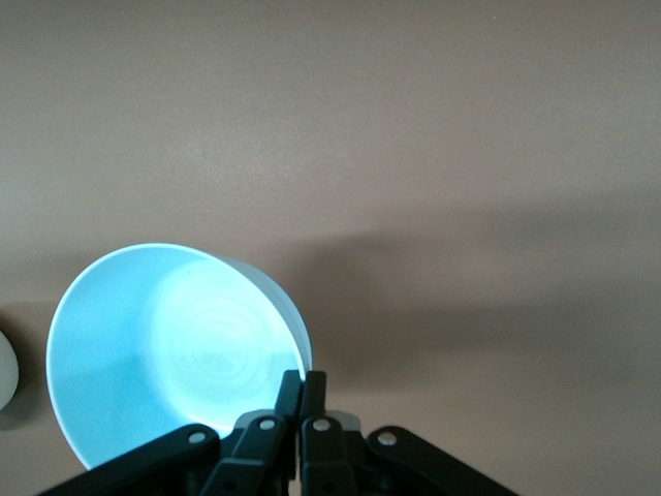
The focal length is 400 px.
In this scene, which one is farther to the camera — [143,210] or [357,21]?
[143,210]

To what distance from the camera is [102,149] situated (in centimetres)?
31.3

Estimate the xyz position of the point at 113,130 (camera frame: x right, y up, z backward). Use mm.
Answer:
(-172, 93, -309)

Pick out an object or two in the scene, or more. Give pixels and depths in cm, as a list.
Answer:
- light blue bowl (156, 352): 19.6 cm

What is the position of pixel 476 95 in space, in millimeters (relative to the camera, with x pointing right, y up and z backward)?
(97, 104, -268)

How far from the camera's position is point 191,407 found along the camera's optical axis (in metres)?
0.196

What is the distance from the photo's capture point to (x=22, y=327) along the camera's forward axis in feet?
1.142

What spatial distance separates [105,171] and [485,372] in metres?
0.332

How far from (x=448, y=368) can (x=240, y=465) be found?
235 millimetres

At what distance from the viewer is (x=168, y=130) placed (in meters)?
0.303

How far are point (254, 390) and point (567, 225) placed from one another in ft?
0.751

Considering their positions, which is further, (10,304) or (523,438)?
(10,304)

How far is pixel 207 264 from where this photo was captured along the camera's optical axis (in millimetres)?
189

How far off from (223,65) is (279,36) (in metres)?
0.046

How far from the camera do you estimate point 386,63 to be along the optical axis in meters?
0.274

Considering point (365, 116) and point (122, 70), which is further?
point (122, 70)

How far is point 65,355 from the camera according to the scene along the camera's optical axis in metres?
0.167

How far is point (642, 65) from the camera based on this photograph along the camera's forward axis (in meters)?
0.251
